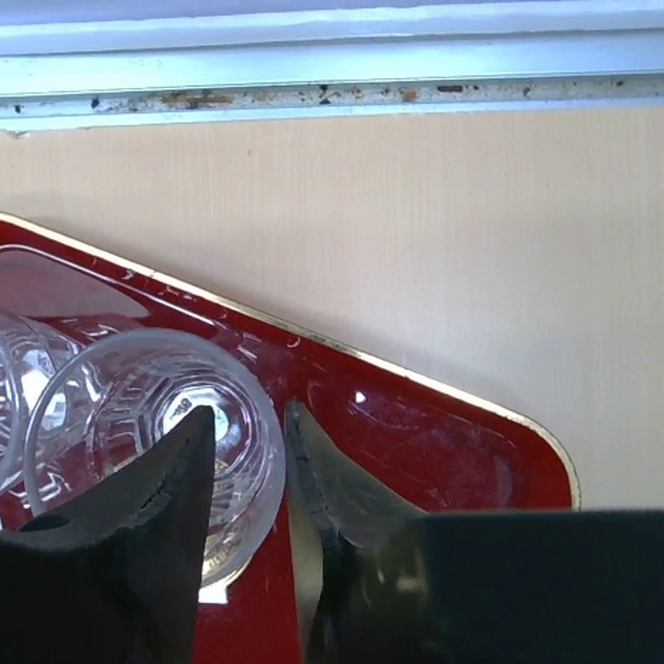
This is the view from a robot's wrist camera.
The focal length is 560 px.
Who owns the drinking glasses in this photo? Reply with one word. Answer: Unknown
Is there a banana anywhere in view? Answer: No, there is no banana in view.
Is the tray at (437, 440) beyond where the jaws end up after a 0.9 cm advance along their pointing direction? Return a boolean. Answer: True
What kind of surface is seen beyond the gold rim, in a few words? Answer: A pale, wood-look surface
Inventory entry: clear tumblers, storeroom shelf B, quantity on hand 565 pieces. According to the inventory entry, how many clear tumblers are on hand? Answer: The entry lists 565 pieces on hand.
